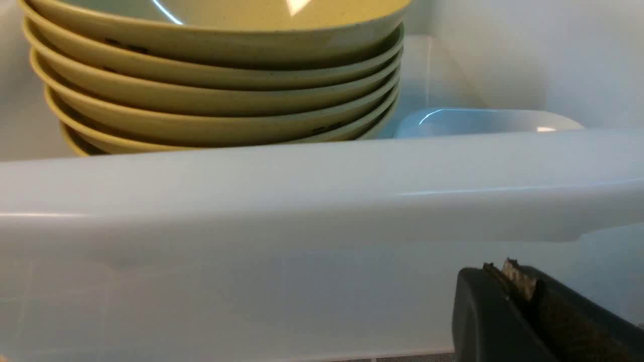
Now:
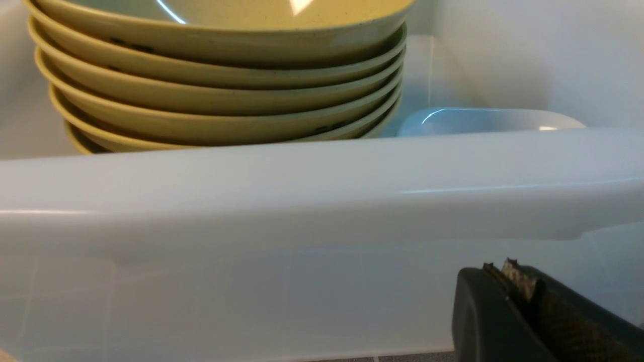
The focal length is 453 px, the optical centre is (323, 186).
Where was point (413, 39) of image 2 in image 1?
[410, 40]
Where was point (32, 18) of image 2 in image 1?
[27, 19]
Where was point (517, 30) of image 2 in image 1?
[515, 30]
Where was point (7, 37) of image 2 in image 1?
[2, 38]
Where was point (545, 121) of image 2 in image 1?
[543, 122]
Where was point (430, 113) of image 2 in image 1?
[428, 114]
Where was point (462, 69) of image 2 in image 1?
[460, 70]
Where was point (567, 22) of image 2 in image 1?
[564, 22]
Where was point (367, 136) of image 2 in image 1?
[364, 136]
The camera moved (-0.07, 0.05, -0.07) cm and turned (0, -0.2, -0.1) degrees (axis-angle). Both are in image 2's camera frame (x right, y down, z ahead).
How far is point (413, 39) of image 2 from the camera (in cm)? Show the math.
Same point in image 1: (410, 40)
Lens distortion: small
Corrected for the turn = (410, 40) rotated by (0, 0.2, 0.1) degrees = (412, 40)
Parallax in x = 412 - 413 = -1 px, too small to triangulate
Estimated depth ~ 57.1 cm
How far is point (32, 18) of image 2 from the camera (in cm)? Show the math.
Same point in image 1: (27, 19)
Lens distortion: small
Corrected for the turn = (27, 19) rotated by (0, 0.2, 0.1) degrees = (30, 19)
Parallax in x = 30 - 32 = -2 px, too small to triangulate
Estimated depth ~ 20.8 cm
